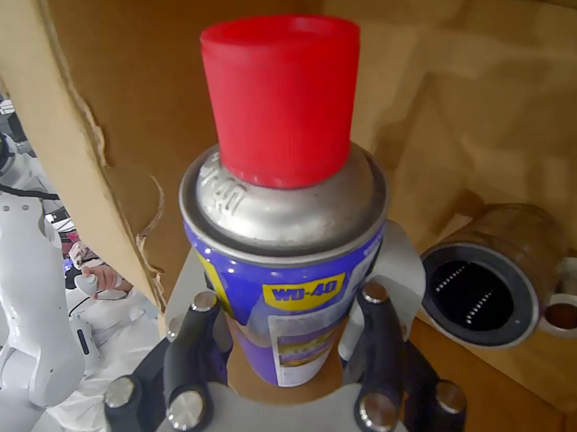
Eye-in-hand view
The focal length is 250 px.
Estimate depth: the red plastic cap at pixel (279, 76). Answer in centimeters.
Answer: 4.6 cm
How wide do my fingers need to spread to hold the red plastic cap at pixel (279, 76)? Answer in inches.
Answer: 1.3 in
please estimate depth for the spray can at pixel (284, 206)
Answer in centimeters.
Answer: 6.3 cm
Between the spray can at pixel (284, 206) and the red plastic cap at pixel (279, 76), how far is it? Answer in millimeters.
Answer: 28 mm
